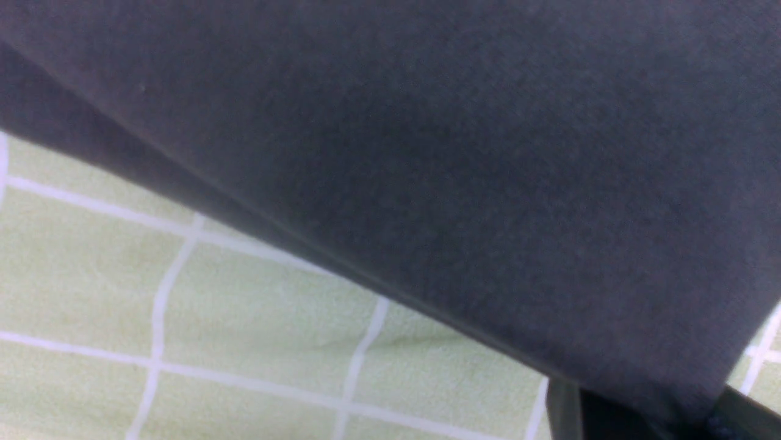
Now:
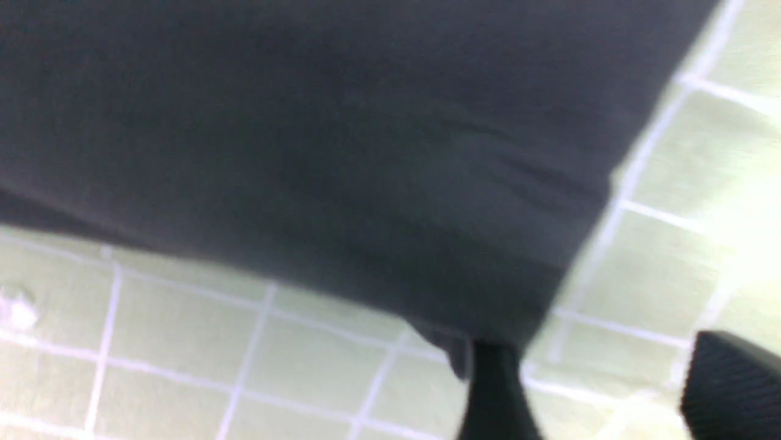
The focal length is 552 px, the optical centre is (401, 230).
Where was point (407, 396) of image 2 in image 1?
out of view
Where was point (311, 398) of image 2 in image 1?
out of view
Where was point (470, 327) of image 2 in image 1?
out of view
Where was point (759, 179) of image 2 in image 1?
out of view
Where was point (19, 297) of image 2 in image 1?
out of view
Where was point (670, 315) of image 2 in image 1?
out of view
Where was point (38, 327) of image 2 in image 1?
out of view
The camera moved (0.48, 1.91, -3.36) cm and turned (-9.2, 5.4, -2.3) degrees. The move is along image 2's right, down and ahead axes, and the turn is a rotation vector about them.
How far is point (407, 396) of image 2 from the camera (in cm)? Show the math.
Match in image 1: out of view, so can't triangulate
Estimated depth: about 21.2 cm
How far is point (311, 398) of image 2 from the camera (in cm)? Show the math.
Match in image 1: out of view, so can't triangulate
Estimated depth: about 21.2 cm
